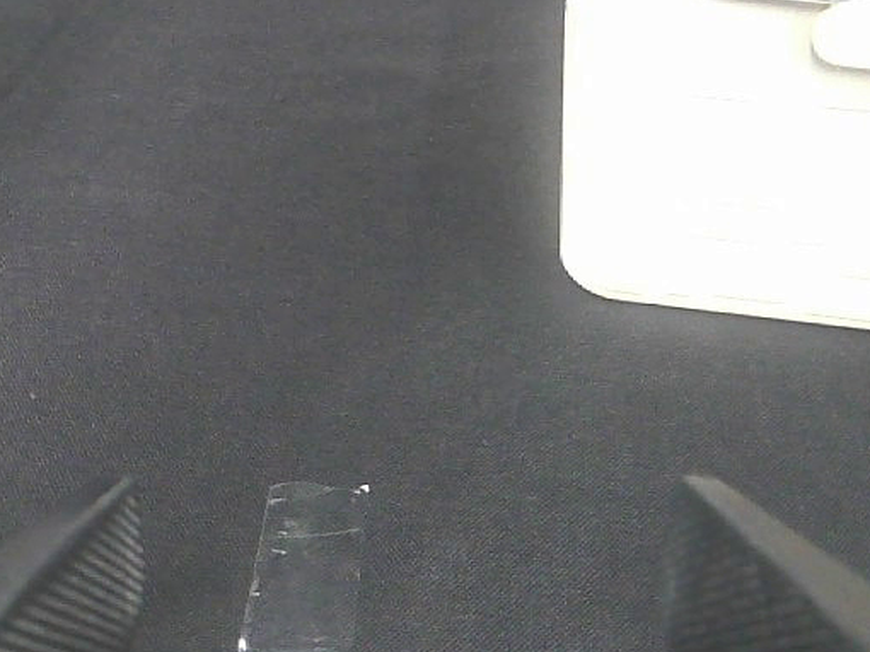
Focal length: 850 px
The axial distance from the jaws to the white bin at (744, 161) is 258 millimetres.
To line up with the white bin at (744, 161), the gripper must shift right.
